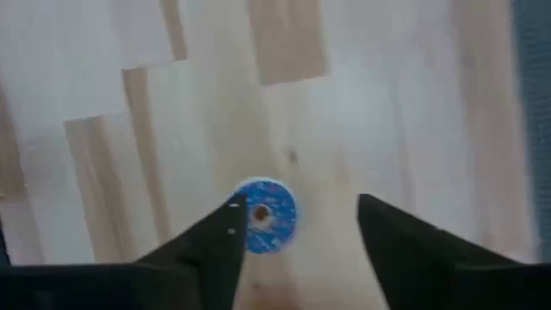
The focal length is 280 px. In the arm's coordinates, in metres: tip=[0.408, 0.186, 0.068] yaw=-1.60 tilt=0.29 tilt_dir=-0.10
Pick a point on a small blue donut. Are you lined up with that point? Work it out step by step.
Small blue donut: at (262, 214)
Going straight down, the gripper lands at: (288, 175)
Offset right in the image ≈ -0.018 m
Offset up in the image ≈ -0.023 m
Image right, in the arm's axes = (cos(yaw), sin(yaw)) = (cos(-1.60), sin(-1.60)) = (-0.029, -1.000)
Image up, in the arm's axes = (-sin(yaw), cos(yaw)) = (1.000, -0.029)
Move = offset right * image right + offset up * image up = -0.018 * (-0.029, -1.000) + (-0.023) * (1.000, -0.029) = (-0.022, 0.019) m
Target = tip + move = (0.408, 0.186) + (-0.022, 0.019) = (0.386, 0.205) m
Distance to move = sqrt((-0.022)^2 + 0.019^2) = 0.029 m
Lined up (within 0.02 m)? 0.029 >= 0.02, so no
